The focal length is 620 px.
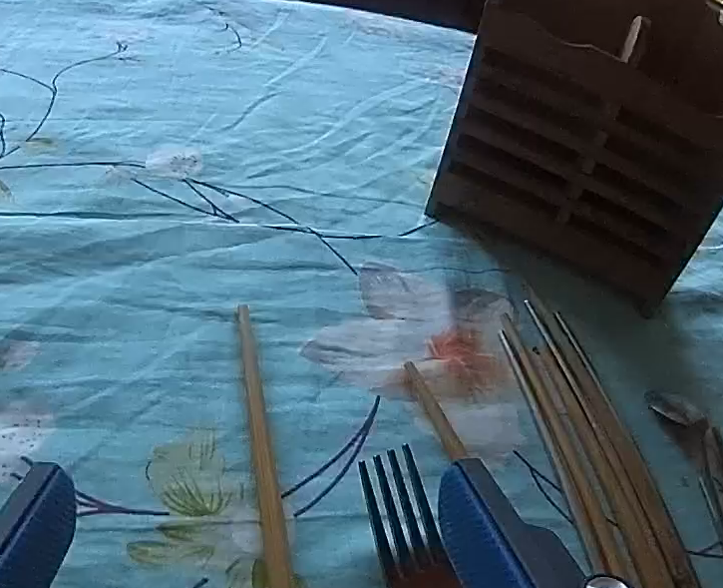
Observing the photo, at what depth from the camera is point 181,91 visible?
1.192ft

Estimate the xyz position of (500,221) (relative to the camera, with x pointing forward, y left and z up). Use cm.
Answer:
(31.6, -7.3, 3.8)

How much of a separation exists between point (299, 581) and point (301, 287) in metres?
0.13

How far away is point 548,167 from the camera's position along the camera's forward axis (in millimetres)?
290

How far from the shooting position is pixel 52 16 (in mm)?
422

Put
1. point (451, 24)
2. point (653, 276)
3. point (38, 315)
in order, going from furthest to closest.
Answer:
point (451, 24), point (653, 276), point (38, 315)

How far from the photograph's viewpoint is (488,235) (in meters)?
0.33

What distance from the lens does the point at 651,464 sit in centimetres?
23.5

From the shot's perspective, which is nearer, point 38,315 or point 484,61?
point 38,315

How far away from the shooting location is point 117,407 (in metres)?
0.19

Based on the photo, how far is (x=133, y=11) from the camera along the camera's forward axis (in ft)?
1.51

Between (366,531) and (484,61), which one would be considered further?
(484,61)

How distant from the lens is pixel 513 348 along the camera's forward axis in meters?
0.26

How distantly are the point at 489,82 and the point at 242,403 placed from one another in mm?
185

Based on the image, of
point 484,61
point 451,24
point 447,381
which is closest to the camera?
point 447,381

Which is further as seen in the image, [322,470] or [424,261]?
[424,261]

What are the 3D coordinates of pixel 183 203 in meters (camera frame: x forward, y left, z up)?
(0.277, 0.082, 0.043)

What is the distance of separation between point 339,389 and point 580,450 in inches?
4.00

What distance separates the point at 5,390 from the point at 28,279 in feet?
0.18

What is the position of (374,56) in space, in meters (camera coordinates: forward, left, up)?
(0.487, -0.016, 0.196)

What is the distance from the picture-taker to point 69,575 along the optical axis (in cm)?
14.2

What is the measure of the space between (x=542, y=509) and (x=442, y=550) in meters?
0.05

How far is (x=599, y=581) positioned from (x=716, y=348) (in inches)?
11.47
